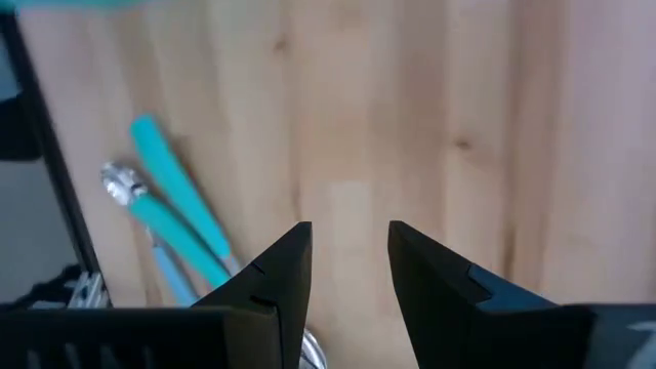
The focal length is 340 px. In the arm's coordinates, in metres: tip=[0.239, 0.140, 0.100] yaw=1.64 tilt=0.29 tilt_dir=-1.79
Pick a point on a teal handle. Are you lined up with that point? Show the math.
Teal handle: pixel (160, 160)
Going straight down, the gripper lands at: (391, 170)
Gap right in the image ≈ -0.149 m
Gap up in the image ≈ 0.001 m
Image right, in the arm's axes = (cos(yaw), sin(yaw)) = (cos(1.64), sin(1.64)) = (-0.069, 0.998)
Image up, in the arm's axes = (-sin(yaw), cos(yaw)) = (-0.998, -0.069)
Move = gap right × image right + gap up × image up = -0.149 × (-0.069, 0.998) + 0.001 × (-0.998, -0.069) = (0.009, -0.149) m
Goal = tip + move = (0.239, 0.140) + (0.009, -0.149) = (0.248, -0.009) m
Distance to move = √(0.009² + (-0.149)²) = 0.149 m
Lined up (within 0.02 m)? 0.149 ≥ 0.02, so no
